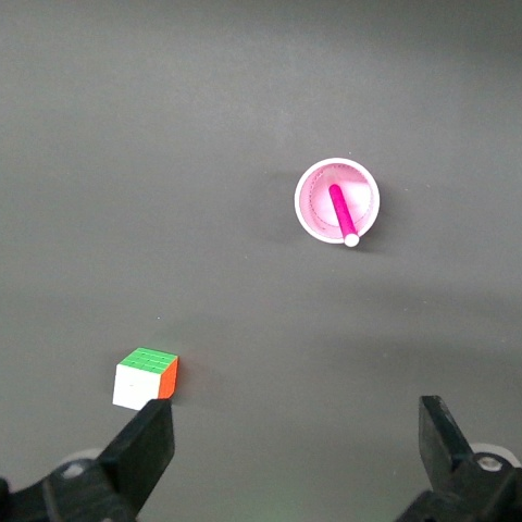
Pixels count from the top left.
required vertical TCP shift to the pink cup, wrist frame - 11.0 cm up
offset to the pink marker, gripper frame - 3.0 cm to the right; 9.3 cm up; 30.1 cm forward
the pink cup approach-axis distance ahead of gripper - 38.3 cm
